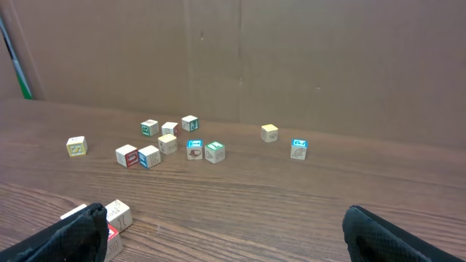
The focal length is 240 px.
(1) How wide is the whitish cube at column 214, row 148, so I know how far to open the claw? Answer in a sentence.
Solution: The width of the whitish cube at column 214, row 148 is 3.9 cm.
(2) Who is nearer to the camera, the blue-and-white cube at column 298, row 144 or the small green-lettered wooden cube at column 149, row 126? Answer in a sentence.
Solution: The blue-and-white cube at column 298, row 144 and the small green-lettered wooden cube at column 149, row 126 differ in depth, and the closer of them is the blue-and-white cube.
(3) Planning a pinch grasp on the pale cube at column 167, row 140: how wide is it? Answer in a sentence.
Solution: The pale cube at column 167, row 140 measures 3.6 cm across.
